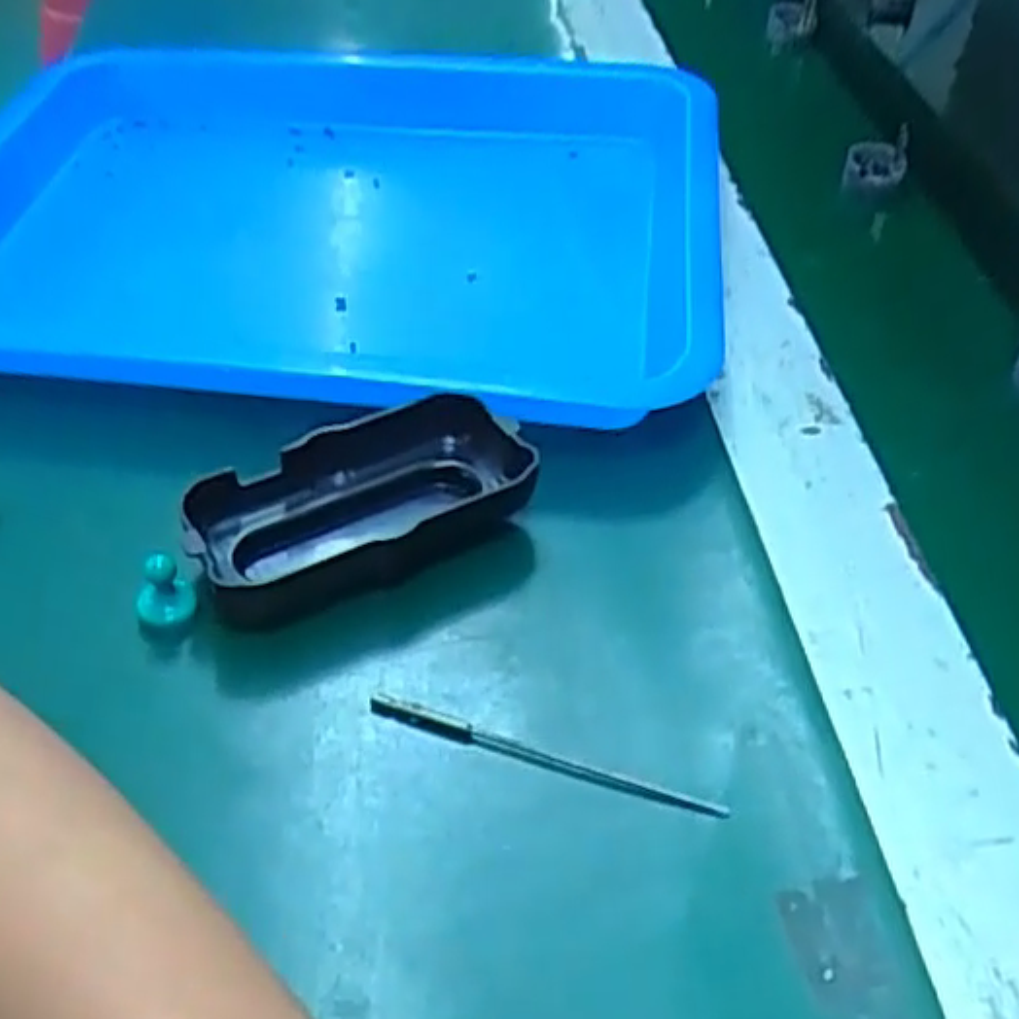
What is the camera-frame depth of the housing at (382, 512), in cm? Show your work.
Opposite edges: (207, 591), (537, 450)
Actual size across the view: about 11.6 cm
Size in pixels = sqrt((537 - 207)^2 + (591 - 450)^2) = 359 px
Focal length: about 1160 px
Depth = focal length * actual size / size in pixels = 1160 * 11.6 / 359 = 37.5 cm
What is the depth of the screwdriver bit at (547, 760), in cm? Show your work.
Opposite edges: (369, 701), (724, 819)
Actual size across the view: about 10.2 cm
Size in pixels = sqrt((724 - 369)^2 + (819 - 701)^2) = 374 px
Depth = focal length * actual size / size in pixels = 1160 * 10.2 / 374 = 31.6 cm
